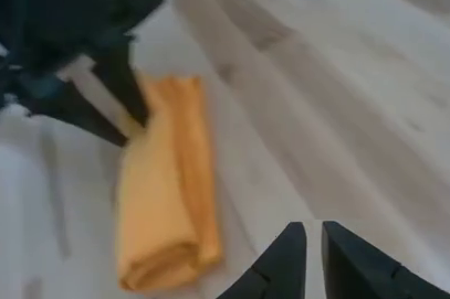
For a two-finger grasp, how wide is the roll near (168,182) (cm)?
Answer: I'd put it at 7.7 centimetres.
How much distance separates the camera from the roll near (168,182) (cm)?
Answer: 26.4 centimetres from the camera.
